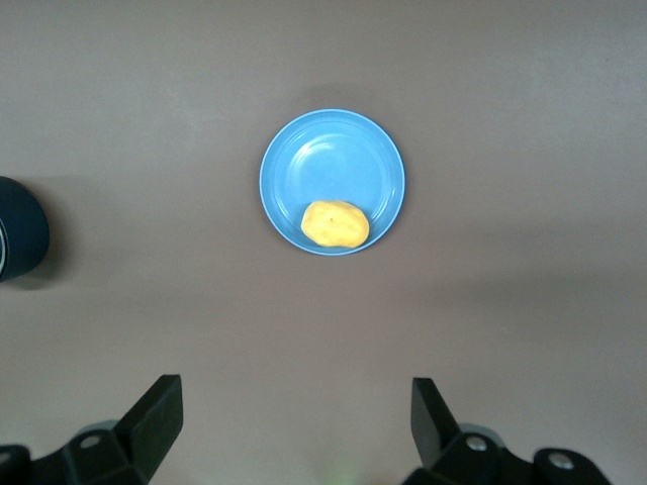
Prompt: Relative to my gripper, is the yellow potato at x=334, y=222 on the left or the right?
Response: Right.

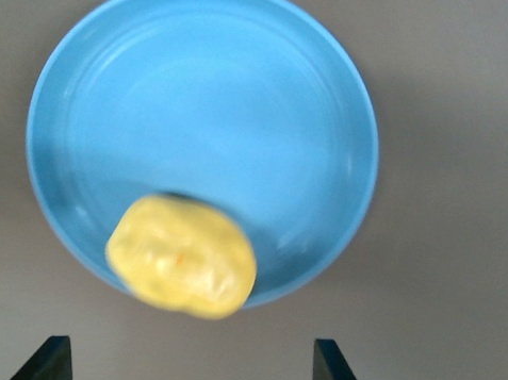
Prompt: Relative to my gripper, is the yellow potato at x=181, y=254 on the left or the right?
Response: Left.

